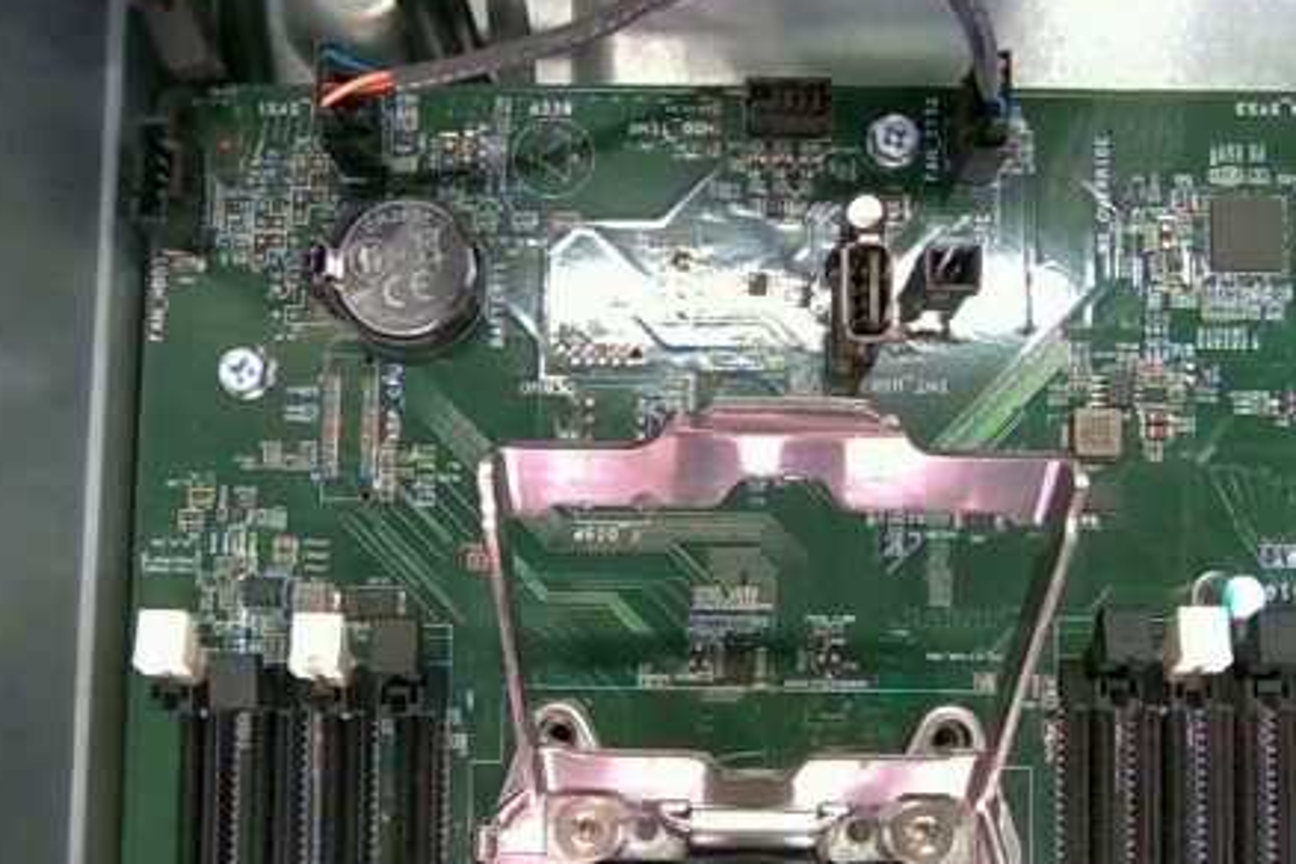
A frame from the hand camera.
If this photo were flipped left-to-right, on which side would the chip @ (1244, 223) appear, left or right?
left

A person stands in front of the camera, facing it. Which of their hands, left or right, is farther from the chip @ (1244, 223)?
right

